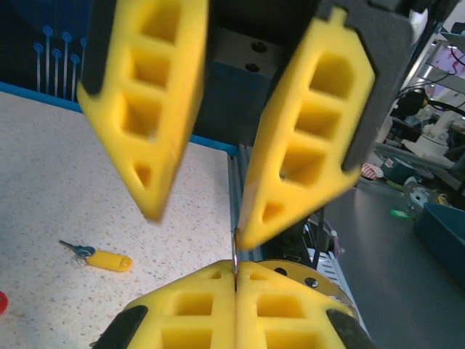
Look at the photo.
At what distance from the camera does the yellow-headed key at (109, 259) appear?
Close to 30.8 cm.
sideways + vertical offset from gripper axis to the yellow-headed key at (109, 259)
It's 13.9 cm to the left and 15.1 cm down in the gripper's frame.
